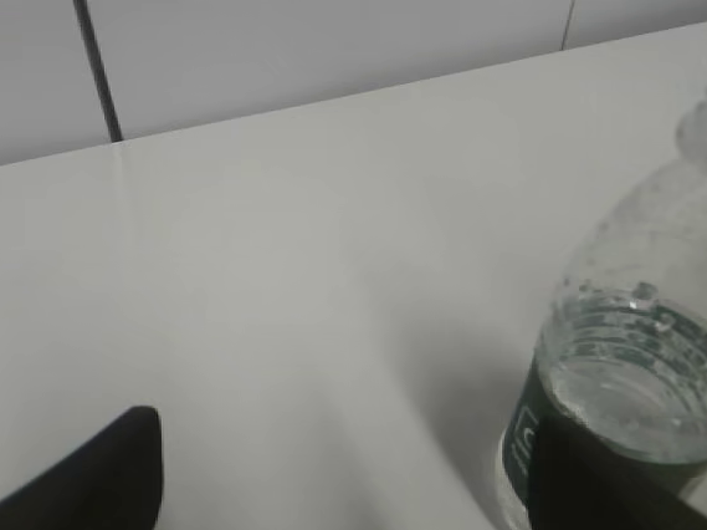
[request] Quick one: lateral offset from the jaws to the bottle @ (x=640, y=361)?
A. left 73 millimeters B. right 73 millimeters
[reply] B. right 73 millimeters
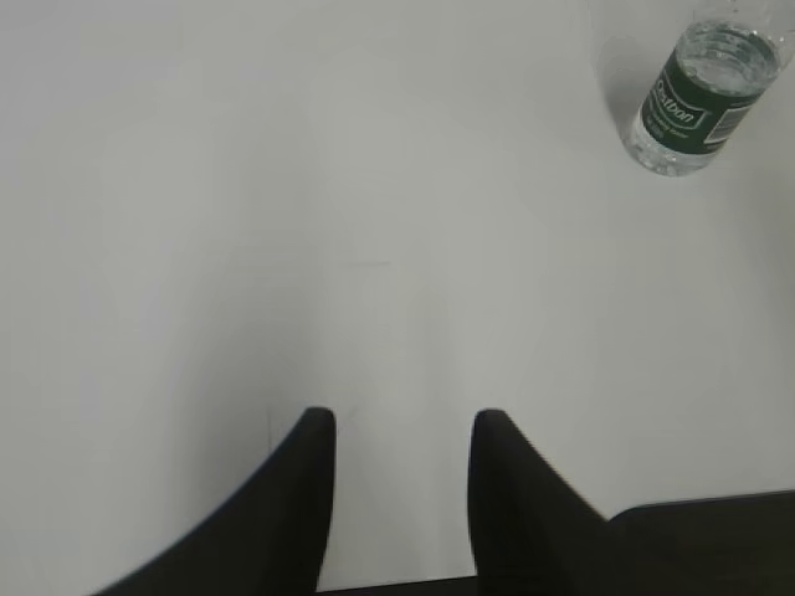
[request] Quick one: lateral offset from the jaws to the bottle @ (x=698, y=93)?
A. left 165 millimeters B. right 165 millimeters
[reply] B. right 165 millimeters
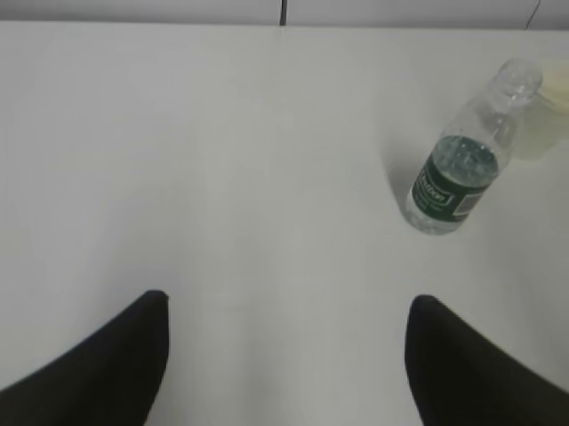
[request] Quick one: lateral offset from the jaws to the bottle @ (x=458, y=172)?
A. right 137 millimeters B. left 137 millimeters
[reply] A. right 137 millimeters
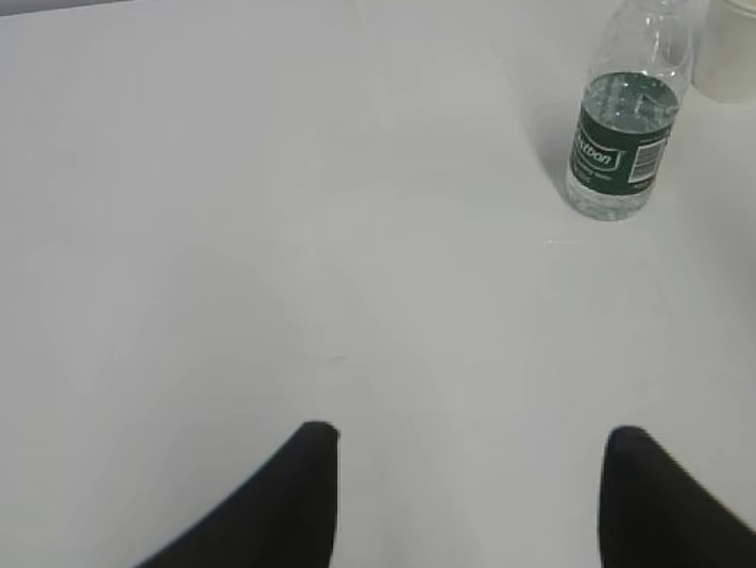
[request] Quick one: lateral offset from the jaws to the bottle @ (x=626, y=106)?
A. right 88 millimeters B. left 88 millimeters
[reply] A. right 88 millimeters
